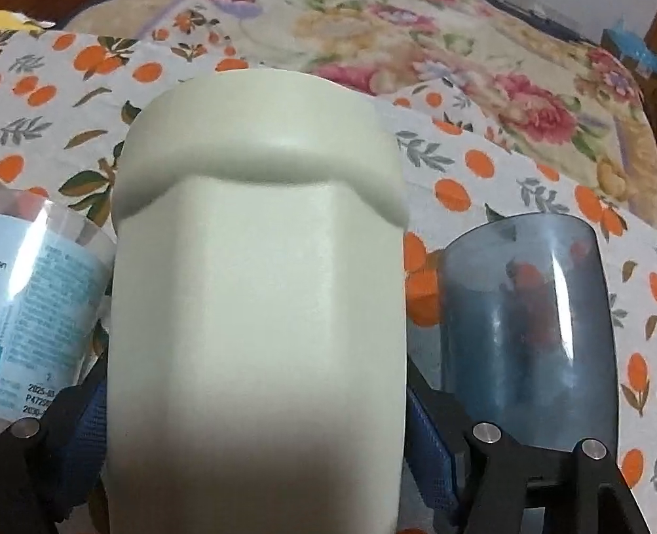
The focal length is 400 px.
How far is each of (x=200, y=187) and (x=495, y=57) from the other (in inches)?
36.63

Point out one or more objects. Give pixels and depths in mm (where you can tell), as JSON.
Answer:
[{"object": "blue-tinted glass", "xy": [528, 332]}, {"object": "pale green cup", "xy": [260, 332], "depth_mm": 73}]

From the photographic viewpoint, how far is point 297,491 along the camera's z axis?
0.07 m

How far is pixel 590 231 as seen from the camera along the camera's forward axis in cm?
11.9

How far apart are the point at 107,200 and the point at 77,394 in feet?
0.38

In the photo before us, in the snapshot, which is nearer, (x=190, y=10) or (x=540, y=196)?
(x=540, y=196)

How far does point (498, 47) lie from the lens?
2.622 feet

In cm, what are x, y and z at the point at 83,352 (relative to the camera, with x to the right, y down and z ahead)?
(-8.0, 3.0, 11.5)

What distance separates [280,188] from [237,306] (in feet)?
0.08

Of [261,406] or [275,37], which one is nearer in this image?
[261,406]

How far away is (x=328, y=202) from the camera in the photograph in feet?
0.27

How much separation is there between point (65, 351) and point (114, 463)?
1.97 inches

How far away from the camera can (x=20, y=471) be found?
53 mm

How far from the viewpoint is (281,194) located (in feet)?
0.27

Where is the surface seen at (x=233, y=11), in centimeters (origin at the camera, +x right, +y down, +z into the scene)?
(-17.2, -51.3, 67.6)

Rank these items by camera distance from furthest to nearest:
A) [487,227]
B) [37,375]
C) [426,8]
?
[426,8] → [487,227] → [37,375]

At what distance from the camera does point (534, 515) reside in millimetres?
84

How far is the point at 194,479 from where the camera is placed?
0.06m
